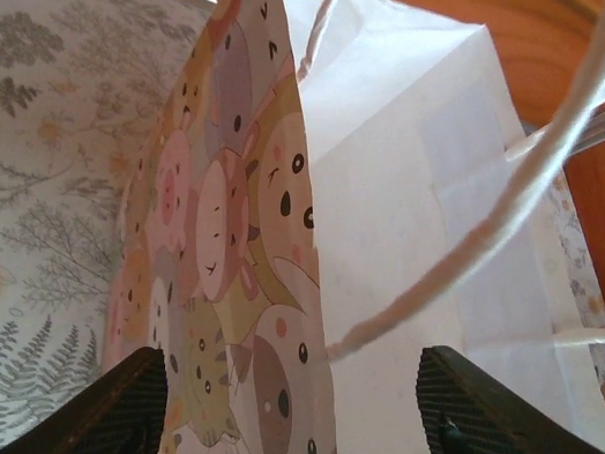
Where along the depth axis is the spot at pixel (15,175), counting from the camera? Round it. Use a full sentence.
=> Measured from the camera, the spot at pixel (15,175) is 32 cm away.
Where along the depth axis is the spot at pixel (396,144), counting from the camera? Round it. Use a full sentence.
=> Measured from the camera, the spot at pixel (396,144) is 23 cm away.
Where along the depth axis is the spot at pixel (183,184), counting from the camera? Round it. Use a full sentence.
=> Measured from the camera, the spot at pixel (183,184) is 19 cm away.
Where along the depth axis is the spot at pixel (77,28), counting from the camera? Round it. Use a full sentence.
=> Measured from the camera, the spot at pixel (77,28) is 39 cm away.
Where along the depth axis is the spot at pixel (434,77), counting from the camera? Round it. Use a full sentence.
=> Measured from the camera, the spot at pixel (434,77) is 21 cm away.
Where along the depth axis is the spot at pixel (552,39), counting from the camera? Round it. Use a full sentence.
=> Measured from the camera, the spot at pixel (552,39) is 63 cm away.
